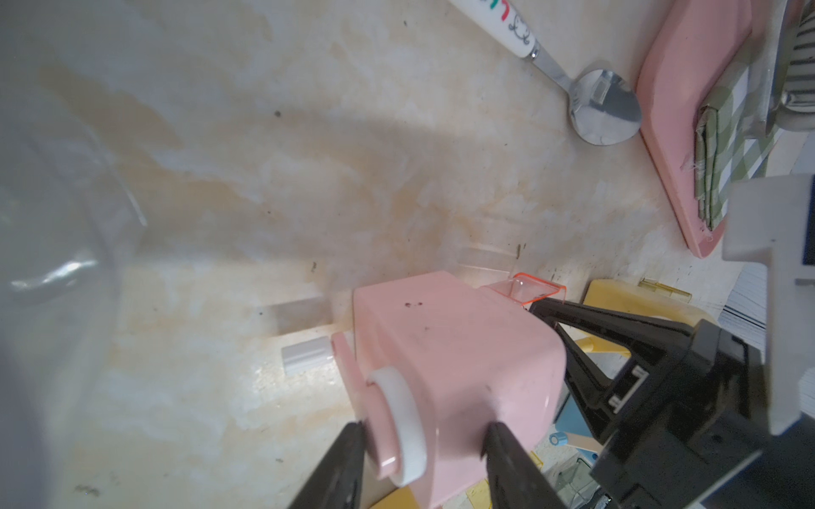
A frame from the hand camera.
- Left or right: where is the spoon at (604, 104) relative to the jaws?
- right
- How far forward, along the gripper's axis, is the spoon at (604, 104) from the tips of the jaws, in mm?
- 128 mm
